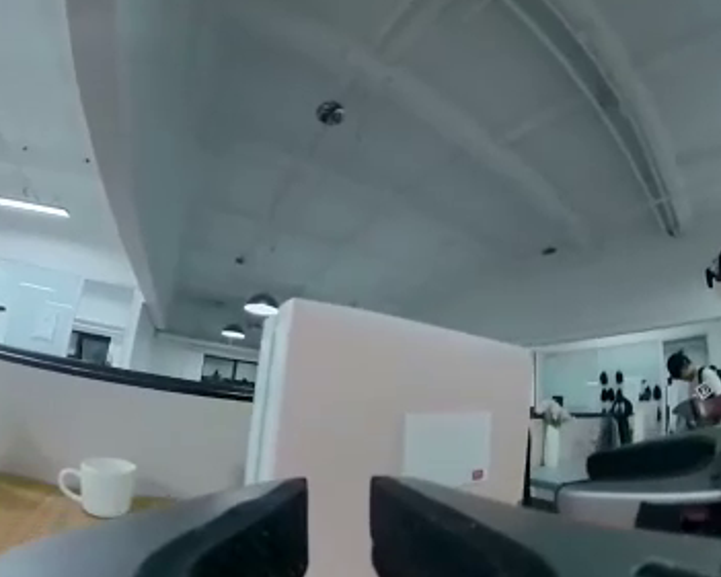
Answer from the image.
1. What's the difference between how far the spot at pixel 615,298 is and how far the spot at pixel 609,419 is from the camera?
203 cm
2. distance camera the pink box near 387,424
19 cm
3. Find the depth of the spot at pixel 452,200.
364 cm
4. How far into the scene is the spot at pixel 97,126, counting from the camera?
119 cm
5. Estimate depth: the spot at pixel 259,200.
367 cm
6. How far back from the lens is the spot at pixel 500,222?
391 cm
